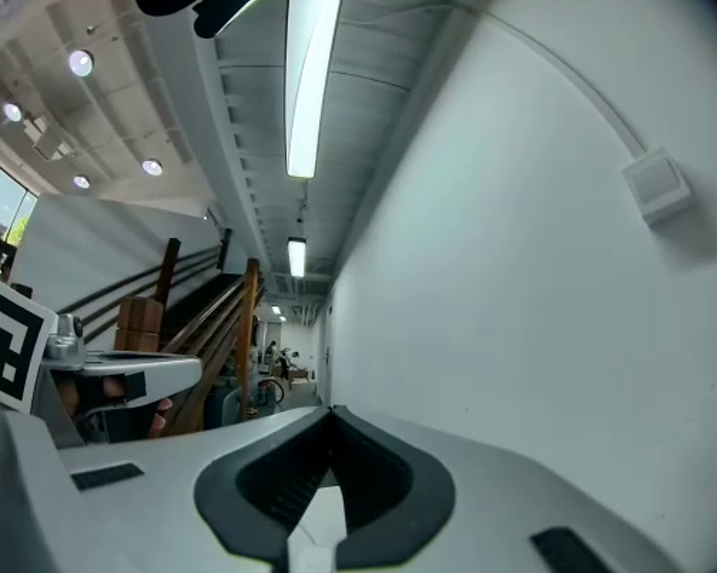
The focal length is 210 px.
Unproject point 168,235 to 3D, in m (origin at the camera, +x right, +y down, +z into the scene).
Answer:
(-2.884, -0.838, 2.568)

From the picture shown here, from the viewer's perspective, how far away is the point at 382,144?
4.701 feet

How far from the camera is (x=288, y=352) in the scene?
14.982ft

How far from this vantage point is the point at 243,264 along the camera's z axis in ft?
15.794

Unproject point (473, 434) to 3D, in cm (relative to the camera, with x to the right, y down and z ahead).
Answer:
(31.7, 38.5, 47.0)

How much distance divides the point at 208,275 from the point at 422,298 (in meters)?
4.767

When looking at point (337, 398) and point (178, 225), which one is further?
point (178, 225)

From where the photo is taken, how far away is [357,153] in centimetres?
151.4

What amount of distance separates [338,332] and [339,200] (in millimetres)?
1565

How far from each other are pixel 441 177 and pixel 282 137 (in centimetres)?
122.6

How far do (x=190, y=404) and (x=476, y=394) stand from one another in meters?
1.931

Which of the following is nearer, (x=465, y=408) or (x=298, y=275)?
(x=465, y=408)

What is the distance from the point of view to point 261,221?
238.3 cm

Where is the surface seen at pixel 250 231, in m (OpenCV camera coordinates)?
(-1.175, -0.619, 2.159)

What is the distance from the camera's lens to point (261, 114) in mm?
1147

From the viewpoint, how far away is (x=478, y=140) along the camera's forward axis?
56.1 centimetres

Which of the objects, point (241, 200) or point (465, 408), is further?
point (241, 200)

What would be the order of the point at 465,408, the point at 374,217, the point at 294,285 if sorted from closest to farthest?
the point at 465,408 → the point at 374,217 → the point at 294,285

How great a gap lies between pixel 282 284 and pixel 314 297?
0.666 meters

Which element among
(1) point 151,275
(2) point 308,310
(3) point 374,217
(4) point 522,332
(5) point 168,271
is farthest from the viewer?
(2) point 308,310

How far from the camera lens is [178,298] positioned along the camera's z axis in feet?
9.534

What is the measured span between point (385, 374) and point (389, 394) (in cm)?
11.8

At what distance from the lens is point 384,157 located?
1.459 metres
